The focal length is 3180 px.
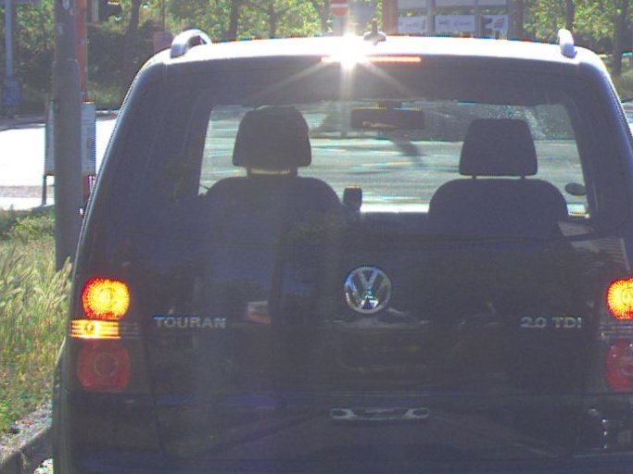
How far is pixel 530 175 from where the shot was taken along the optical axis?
318 inches

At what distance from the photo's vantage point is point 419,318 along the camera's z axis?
7.99 meters

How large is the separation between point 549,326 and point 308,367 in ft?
2.05

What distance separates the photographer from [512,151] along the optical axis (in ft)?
27.1

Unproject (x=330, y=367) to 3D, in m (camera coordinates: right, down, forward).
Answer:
(0.04, 0.33, 8.09)

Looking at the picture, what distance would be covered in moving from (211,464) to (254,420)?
177 millimetres

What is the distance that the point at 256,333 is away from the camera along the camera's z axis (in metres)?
7.97

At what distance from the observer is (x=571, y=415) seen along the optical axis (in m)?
8.02

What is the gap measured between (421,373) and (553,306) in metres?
0.37

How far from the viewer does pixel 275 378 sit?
7918mm

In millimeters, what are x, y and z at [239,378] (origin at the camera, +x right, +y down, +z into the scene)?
(-198, 362, 8227)

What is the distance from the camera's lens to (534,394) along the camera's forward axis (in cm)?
792

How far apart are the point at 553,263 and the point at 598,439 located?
456 mm

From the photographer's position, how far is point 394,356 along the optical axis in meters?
8.08

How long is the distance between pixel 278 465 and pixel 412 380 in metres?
0.40

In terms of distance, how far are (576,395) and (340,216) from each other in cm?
198

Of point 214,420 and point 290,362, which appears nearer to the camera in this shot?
point 290,362

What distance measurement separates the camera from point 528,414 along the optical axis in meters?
8.09

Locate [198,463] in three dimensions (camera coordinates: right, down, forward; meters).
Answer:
(-0.30, 0.57, 8.07)
